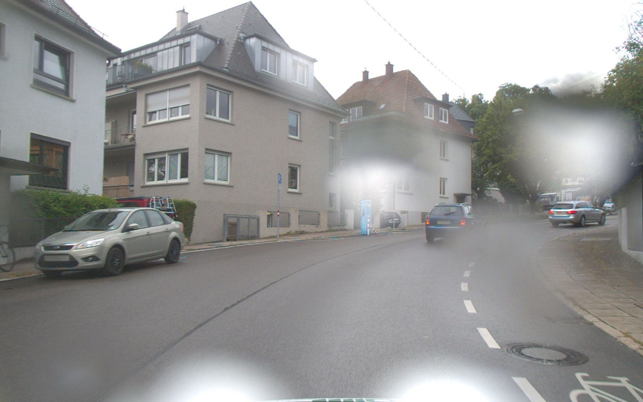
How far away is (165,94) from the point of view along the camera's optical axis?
27.7m

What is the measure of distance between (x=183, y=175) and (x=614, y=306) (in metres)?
25.8

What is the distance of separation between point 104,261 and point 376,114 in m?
32.8

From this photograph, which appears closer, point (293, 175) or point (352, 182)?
point (293, 175)

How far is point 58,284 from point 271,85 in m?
20.2

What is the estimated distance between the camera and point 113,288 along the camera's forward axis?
10.1m

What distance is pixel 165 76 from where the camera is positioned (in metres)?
27.0

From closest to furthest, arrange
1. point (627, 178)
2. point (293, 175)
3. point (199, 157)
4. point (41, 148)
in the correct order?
point (627, 178), point (41, 148), point (199, 157), point (293, 175)

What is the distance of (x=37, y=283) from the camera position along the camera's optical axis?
11.2 meters

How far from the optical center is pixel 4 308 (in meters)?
8.21

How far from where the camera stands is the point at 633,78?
1211cm

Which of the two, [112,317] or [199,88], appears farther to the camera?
[199,88]

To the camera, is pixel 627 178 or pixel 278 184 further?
pixel 278 184

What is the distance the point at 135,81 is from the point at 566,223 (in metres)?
26.7

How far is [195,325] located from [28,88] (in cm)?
1340

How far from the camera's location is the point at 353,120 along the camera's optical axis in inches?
1732

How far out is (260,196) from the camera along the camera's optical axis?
95.2ft

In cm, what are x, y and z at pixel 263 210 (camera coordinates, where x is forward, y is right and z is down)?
(2755, -321, 64)

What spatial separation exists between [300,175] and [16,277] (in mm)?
21109

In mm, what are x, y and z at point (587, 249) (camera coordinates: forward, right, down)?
(16576, 7990, 1496)

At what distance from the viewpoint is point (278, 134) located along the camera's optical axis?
1200 inches

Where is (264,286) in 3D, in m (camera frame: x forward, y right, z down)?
(9.69, -1.12, 1.52)

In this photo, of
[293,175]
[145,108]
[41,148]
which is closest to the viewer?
[41,148]
